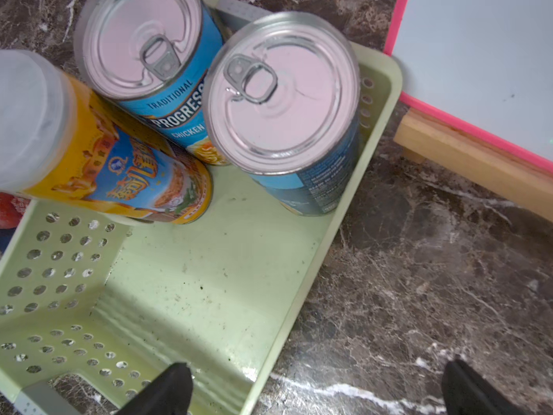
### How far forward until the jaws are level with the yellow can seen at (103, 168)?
Approx. 8.6 cm.

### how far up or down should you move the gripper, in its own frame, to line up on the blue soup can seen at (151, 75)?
In the gripper's frame, the vertical correction needed to align with the blue soup can seen at (151, 75) is 9.4 cm up.

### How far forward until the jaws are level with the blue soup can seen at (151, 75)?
Approx. 11.3 cm.

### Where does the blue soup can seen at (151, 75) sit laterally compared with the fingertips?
For the blue soup can seen at (151, 75): 9.7 cm left.

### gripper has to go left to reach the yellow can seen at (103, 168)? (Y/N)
Y

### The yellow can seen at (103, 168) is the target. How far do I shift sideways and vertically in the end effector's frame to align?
Aligning the claw with the yellow can seen at (103, 168) in gripper coordinates takes 12.2 cm left and 4.9 cm up.

